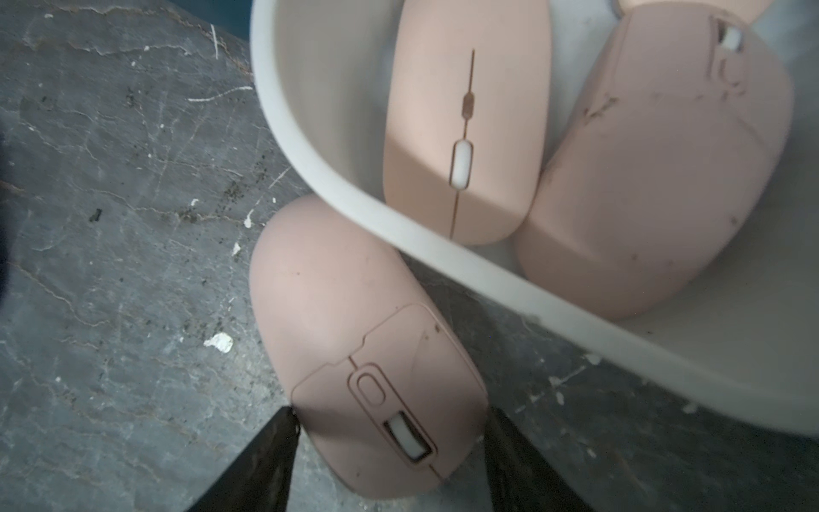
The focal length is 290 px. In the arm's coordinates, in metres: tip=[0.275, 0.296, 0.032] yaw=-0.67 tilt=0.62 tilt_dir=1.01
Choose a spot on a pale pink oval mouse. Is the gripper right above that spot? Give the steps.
Pale pink oval mouse: at (658, 171)
Going straight down, the gripper lands at: (395, 419)
Gap right in the image: about 0.076 m
Gap up in the image: about 0.070 m
Image right, in the arm's axes = (cos(yaw), sin(yaw)) = (cos(-0.67), sin(-0.67)) = (0.784, -0.621)
Image up, in the arm's axes = (-sin(yaw), cos(yaw)) = (0.621, 0.784)
Move = gap right * image right + gap up * image up = 0.076 * (0.784, -0.621) + 0.070 * (0.621, 0.784) = (0.103, 0.008) m
Target = tip + move = (0.275, 0.296) + (0.103, 0.008) = (0.378, 0.304) m
Length of the move = sqrt(0.103^2 + 0.008^2) = 0.103 m
Lined up (within 0.02 m)? 0.103 >= 0.02, so no
